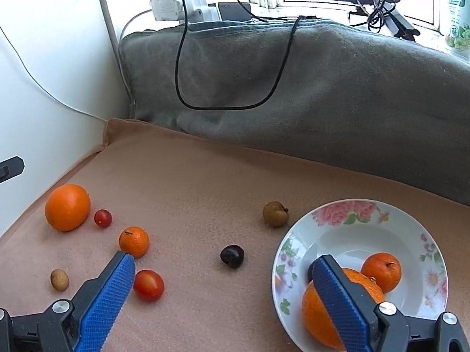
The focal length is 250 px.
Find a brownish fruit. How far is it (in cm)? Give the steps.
Pixel: (275, 213)
Edge pixels: (274, 201), (276, 228)
Span in the image = sqrt((276 - 274)**2 + (228 - 201)**2) = 27 px
True span ~ 3.0 cm
Distance = focal length * true span / span in the image = 250 * 3.0 / 27 = 27.8 cm
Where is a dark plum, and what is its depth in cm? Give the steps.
Pixel: (231, 256)
Edge pixels: (224, 247), (241, 264)
Span in the image = sqrt((241 - 224)**2 + (264 - 247)**2) = 24 px
True span ~ 2.5 cm
Distance = focal length * true span / span in the image = 250 * 2.5 / 24 = 26.0 cm
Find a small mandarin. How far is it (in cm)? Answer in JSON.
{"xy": [381, 266], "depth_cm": 17.9}
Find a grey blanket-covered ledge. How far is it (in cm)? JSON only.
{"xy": [342, 87], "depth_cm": 22.9}
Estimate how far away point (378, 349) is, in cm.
5.0
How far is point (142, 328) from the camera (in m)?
0.21
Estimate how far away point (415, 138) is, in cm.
21.5
